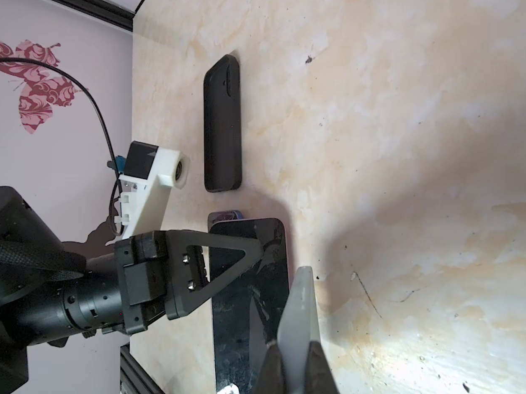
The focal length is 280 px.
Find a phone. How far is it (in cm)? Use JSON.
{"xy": [220, 83], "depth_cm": 35.3}
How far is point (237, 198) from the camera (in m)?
0.33
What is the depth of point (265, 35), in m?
0.30
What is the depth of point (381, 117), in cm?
20.3
